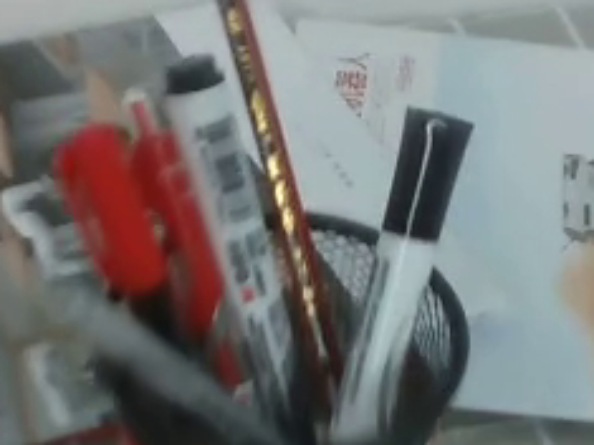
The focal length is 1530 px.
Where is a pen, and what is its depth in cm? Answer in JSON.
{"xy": [433, 152], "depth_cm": 36.3}
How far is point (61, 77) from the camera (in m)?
0.590
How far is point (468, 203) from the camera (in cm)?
54.8
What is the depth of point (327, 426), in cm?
39.6
